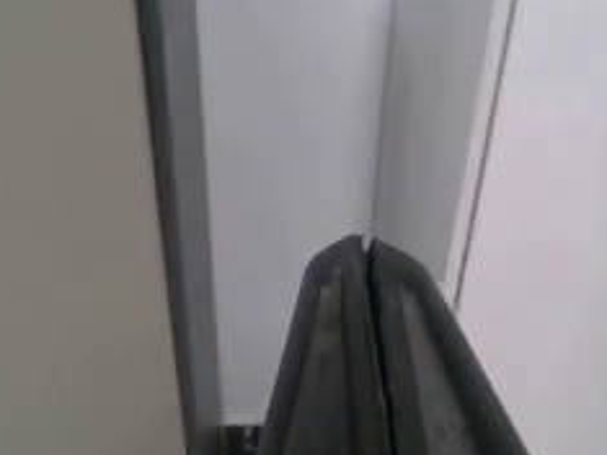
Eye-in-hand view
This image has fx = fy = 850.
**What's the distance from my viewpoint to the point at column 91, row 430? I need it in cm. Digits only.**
59.1

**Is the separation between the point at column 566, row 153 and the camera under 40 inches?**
Yes

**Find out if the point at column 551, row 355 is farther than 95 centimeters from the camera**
No

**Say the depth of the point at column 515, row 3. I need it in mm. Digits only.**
419

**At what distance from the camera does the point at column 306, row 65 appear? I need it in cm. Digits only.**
72.0

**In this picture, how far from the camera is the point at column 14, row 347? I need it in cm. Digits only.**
53.6

